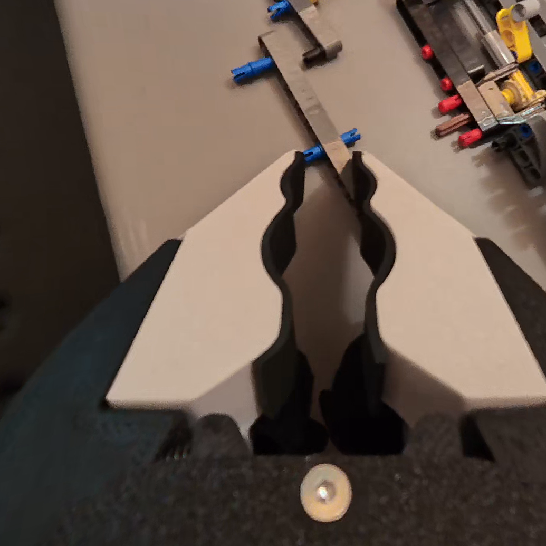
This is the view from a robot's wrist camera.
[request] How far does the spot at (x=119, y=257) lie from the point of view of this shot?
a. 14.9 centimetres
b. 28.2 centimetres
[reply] a
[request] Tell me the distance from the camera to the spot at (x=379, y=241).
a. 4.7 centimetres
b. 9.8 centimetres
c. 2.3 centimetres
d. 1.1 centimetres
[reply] b
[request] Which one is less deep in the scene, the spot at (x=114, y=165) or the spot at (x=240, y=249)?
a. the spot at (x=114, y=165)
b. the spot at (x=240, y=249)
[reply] b
